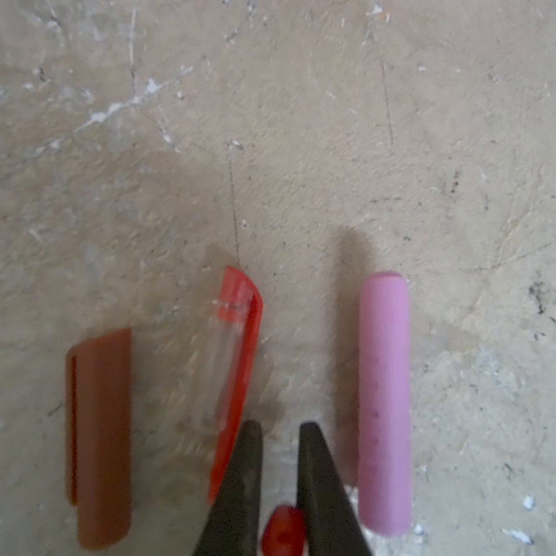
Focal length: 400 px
- I need the width of the pen cap seen at (386, 372).
- Around 0.5 inches, I'd say.
